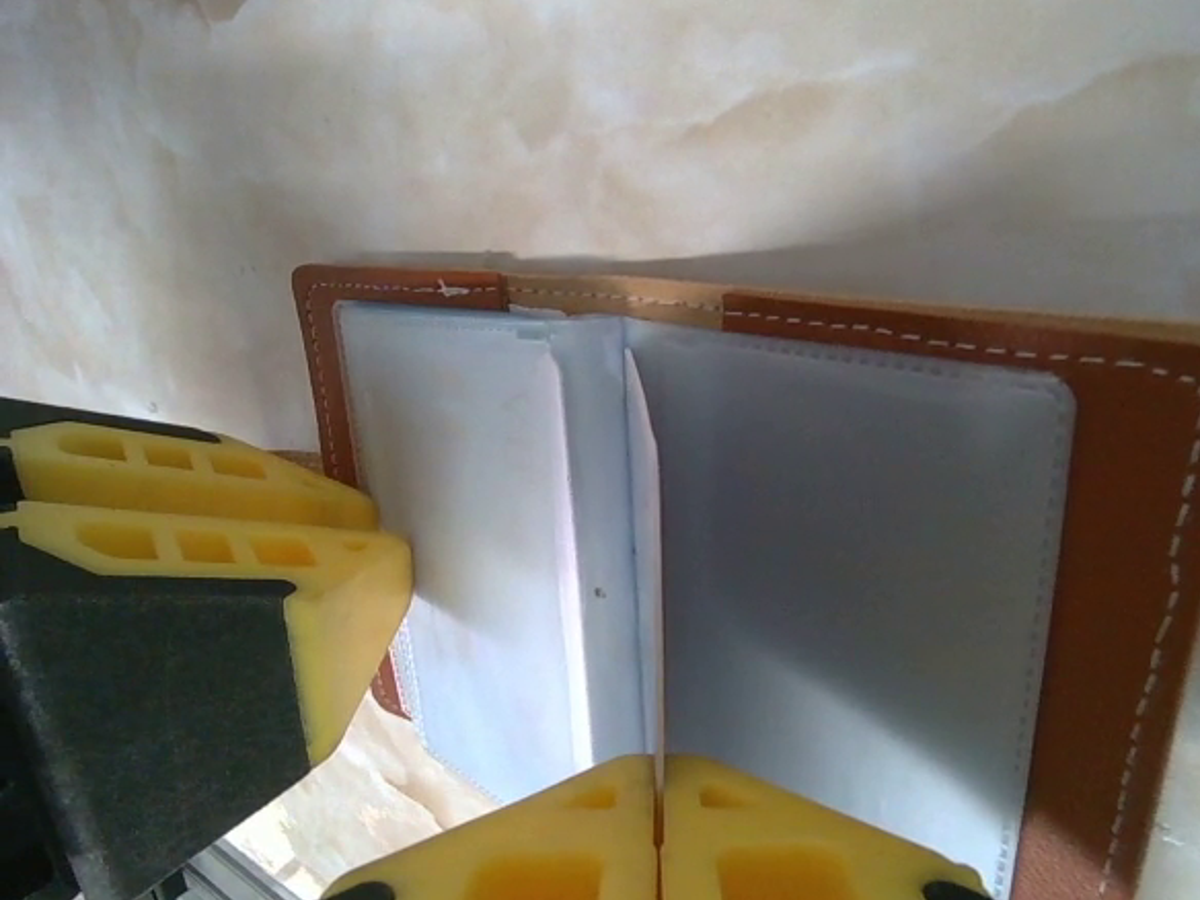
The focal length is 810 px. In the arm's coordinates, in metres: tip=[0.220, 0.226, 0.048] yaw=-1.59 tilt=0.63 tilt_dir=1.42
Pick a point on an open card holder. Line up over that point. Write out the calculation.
Open card holder: at (1151, 605)
Where the gripper would land: (791, 666)
Error right in the picture ≈ 0.042 m
Error up in the picture ≈ 0.023 m
Picture right, in the arm's axes = (cos(yaw), sin(yaw)) = (cos(-1.59), sin(-1.59)) = (-0.019, -1.000)
Picture up, in the arm's axes = (-sin(yaw), cos(yaw)) = (1.000, -0.019)
Move = error right × picture right + error up × picture up = 0.042 × (-0.019, -1.000) + 0.023 × (1.000, -0.019) = (0.022, -0.042) m
Target = tip + move = (0.220, 0.226) + (0.022, -0.042) = (0.242, 0.184) m
Length of the move = √(0.022² + (-0.042)²) = 0.047 m
Lined up before the move (within 0.02 m)? 0.047 ≥ 0.02, so no
